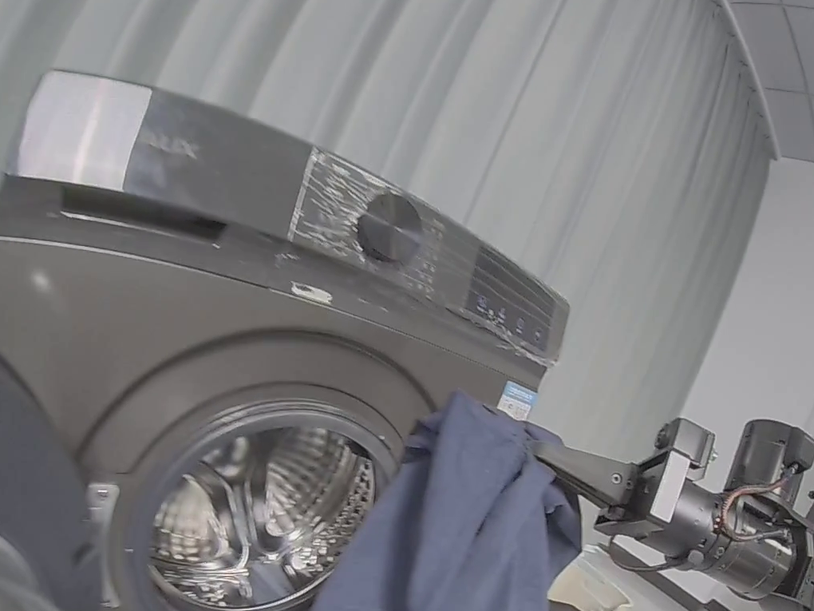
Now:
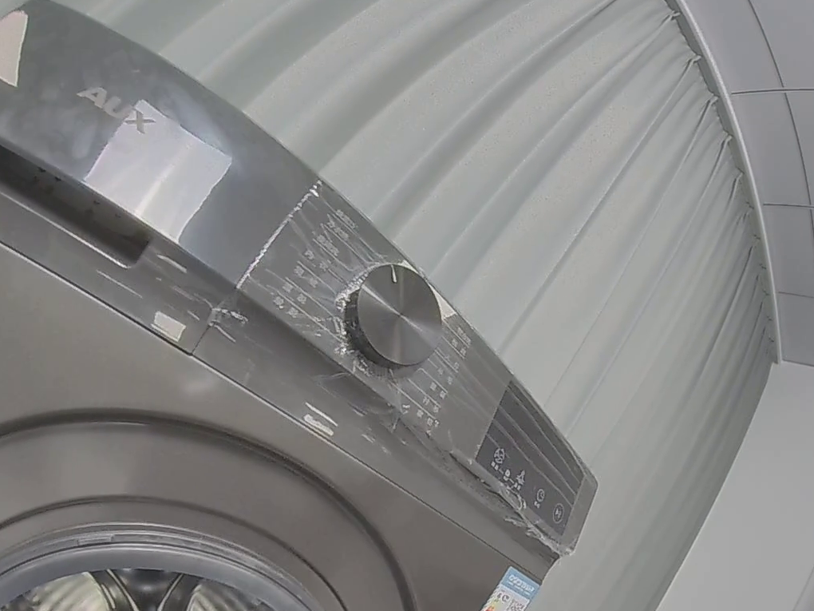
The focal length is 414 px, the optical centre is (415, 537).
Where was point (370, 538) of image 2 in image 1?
[404, 378]
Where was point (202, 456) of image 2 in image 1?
[287, 348]
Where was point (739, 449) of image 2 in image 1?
[744, 253]
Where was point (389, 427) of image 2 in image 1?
[400, 300]
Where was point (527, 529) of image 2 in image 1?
[515, 351]
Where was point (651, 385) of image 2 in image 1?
[637, 200]
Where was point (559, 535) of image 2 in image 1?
[542, 351]
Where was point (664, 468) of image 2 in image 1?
[664, 280]
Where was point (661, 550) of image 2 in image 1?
[674, 362]
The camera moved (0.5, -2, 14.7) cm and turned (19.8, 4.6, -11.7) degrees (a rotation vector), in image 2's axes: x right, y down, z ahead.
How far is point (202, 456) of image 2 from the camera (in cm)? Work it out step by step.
Same point in image 1: (287, 348)
Lens distortion: too large to triangulate
Estimated depth ≈ 21.5 cm
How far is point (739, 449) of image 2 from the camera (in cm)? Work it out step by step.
Same point in image 1: (744, 253)
Lens distortion: too large to triangulate
Estimated depth ≈ 218.7 cm
